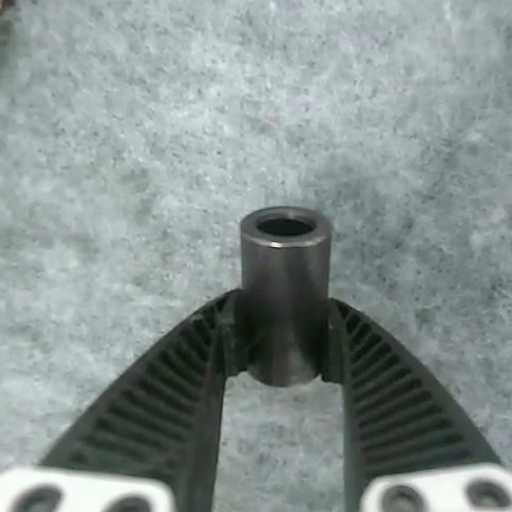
Set the gripper width for the dark sleeve: how wide is it? Reply in plain English.
=> Approximately 0.7 inches.
How long is the dark sleeve, as best you can tell? Reply in plain English.
=> I'd guess 1.6 inches.
Can you tell how far the dark sleeve is from the camera? Reply in plain English.
=> 4.4 inches, roughly.
